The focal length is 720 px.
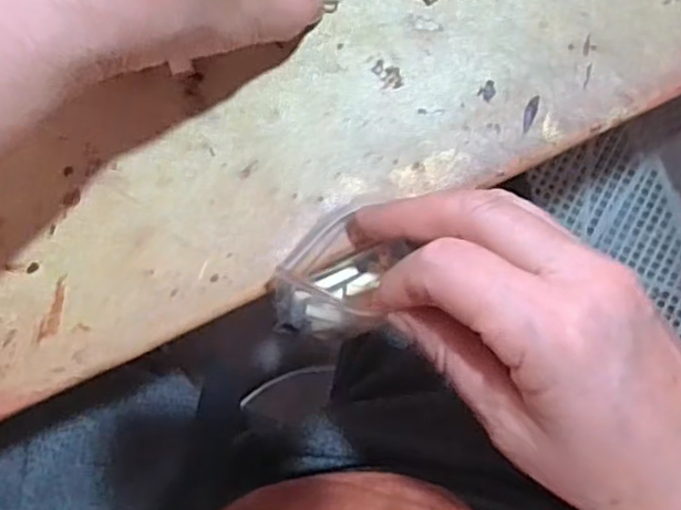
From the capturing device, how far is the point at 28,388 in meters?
0.278

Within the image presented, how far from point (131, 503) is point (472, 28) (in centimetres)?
33.4

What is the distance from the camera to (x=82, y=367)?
0.282 m

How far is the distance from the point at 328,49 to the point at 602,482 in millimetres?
188

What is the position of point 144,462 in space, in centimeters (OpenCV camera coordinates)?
(-12.0, 12.5, 45.6)

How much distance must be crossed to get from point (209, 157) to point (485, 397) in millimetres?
141

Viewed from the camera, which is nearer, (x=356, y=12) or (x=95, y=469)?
(x=356, y=12)

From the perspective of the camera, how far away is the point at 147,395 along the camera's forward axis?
1.662 ft

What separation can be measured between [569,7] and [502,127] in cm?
6.1

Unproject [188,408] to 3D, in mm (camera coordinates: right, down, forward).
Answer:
(-103, 102, 502)

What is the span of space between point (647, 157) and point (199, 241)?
85.1 cm

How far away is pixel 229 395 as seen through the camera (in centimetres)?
97.2

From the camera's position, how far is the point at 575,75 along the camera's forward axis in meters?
0.294

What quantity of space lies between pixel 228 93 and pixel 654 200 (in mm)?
840

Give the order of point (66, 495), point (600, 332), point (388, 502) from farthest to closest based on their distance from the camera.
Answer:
point (66, 495) > point (388, 502) > point (600, 332)

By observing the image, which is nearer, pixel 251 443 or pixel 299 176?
pixel 299 176

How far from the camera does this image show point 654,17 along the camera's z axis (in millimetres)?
298

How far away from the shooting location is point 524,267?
0.727ft

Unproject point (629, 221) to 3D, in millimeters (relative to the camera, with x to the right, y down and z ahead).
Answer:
(395, -49, 989)

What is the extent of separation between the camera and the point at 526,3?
11.66 inches

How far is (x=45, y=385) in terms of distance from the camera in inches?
11.00

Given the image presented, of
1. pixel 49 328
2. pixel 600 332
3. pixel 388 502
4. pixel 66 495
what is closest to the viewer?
pixel 600 332

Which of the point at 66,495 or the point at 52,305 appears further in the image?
the point at 66,495
